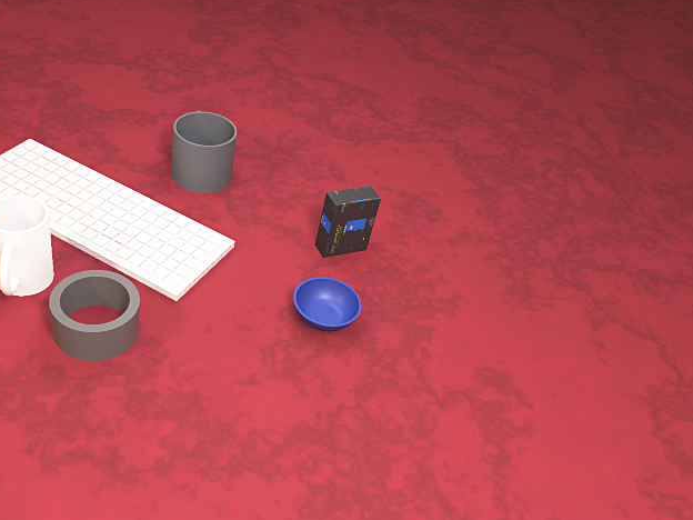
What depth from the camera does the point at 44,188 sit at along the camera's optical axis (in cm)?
101.1

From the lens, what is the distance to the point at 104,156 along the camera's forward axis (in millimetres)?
1116

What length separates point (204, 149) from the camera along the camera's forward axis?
104.5 centimetres

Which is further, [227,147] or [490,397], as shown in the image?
[227,147]

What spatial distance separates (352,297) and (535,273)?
0.993 ft

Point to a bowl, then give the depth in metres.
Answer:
(327, 303), 0.972 metres

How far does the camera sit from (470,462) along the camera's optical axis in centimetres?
83.8

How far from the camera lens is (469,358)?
955mm

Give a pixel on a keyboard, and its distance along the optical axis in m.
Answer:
(104, 218), 0.990 m

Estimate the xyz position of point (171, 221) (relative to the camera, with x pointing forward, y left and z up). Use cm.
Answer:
(101.1, 23.5, 5.2)

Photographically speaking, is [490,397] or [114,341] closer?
[114,341]

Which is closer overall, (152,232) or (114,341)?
(114,341)

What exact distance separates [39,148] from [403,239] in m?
0.54

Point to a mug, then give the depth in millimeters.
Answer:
(200,160), 1057 millimeters

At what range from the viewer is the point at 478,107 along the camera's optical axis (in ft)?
4.75

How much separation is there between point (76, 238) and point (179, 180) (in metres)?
0.19

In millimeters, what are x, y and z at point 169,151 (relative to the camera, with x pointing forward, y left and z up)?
(1156, 272, 166)

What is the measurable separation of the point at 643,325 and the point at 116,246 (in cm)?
72.1

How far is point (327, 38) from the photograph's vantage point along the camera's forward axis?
1.54m

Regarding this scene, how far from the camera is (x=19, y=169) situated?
1.03 metres
